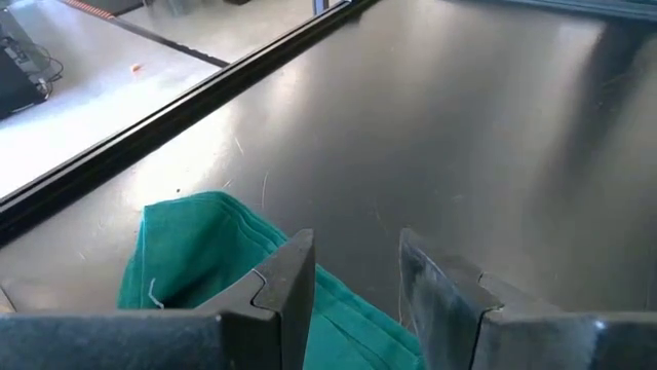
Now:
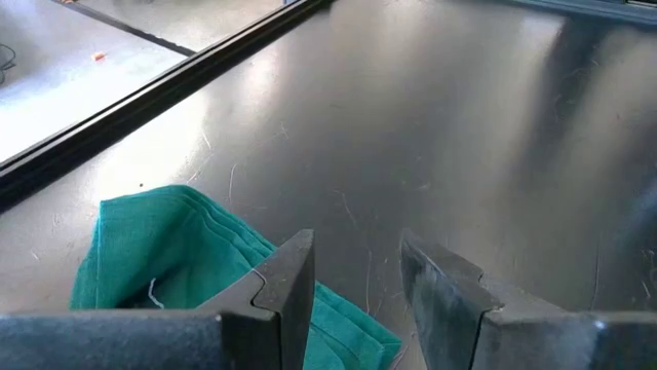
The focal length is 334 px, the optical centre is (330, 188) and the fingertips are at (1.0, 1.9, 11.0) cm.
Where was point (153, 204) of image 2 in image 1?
[192, 209]
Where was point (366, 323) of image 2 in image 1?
[400, 334]
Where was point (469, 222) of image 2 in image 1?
[503, 234]
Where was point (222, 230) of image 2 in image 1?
[256, 236]
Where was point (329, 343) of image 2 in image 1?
[362, 353]
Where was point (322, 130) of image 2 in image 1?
[352, 138]
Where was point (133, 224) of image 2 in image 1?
[174, 228]
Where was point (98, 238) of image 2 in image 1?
[142, 241]
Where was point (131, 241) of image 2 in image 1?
[172, 244]
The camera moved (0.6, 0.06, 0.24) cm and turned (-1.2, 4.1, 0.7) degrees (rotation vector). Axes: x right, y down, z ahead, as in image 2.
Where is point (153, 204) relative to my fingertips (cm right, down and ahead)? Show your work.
Same point in image 1: (192, 209)
Lens distortion: small
Corrected for the turn = (192, 209) rotated by (1.2, -4.1, -0.7) degrees = (164, 204)
Disparity in x = 164 - 153 = 11 px
Pixels from centre = 164 - 330 = -166 px
Depth = (focal length · move right - pixels from centre · move ahead) / disparity = (334 · 0.6 - (-166) · 0.24) / 11 = (200.4 - (-39.84)) / 11 = 240.24 / 11 = 21.8 cm
Right of the camera ≈ -11.7 cm
Down from the camera ≈ 1.0 cm
Offset = (right, down, depth) - fingertips = (-11.7, 1.0, 21.8) - (1.0, 1.9, 11.0) = (-12.7, -0.9, 10.8) cm
Between the fingers? no
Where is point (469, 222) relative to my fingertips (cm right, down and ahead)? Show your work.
Same point in image 1: (503, 234)
Lens distortion: small
Corrected for the turn = (503, 234) rotated by (1.2, -4.1, -0.7) degrees = (474, 224)
Disparity in x = 474 - 469 = 5 px, too small to triangulate
Depth by eye ≈ 25.4 cm
Right of the camera = (x - centre x) · depth / focal length = (469 - 330) · 25.4 / 334 = 10.6 cm
Down from the camera = (y - centre y) · depth / focal length = (222 - 188) · 25.4 / 334 = 2.6 cm
Offset = (right, down, depth) - fingertips = (10.6, 2.6, 25.4) - (1.0, 1.9, 11.0) = (9.6, 0.7, 14.4) cm
Between the fingers? no
